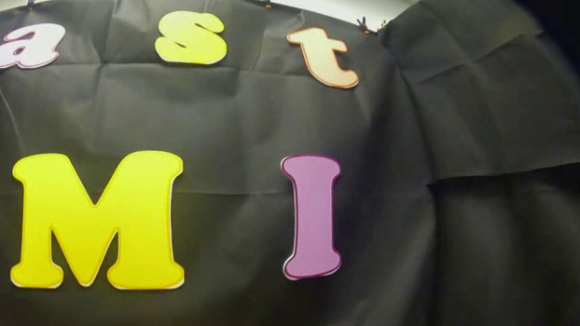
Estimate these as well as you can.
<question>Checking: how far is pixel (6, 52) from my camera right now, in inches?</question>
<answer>19.2 inches</answer>
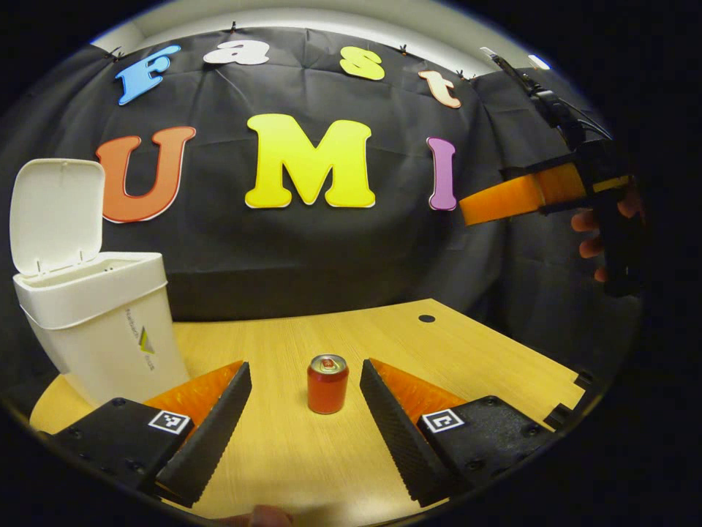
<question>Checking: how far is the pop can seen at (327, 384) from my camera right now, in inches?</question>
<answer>11.5 inches</answer>
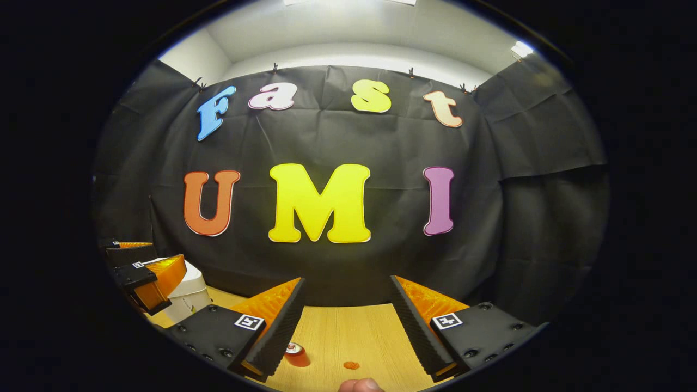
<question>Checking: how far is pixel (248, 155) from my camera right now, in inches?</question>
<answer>22.2 inches</answer>
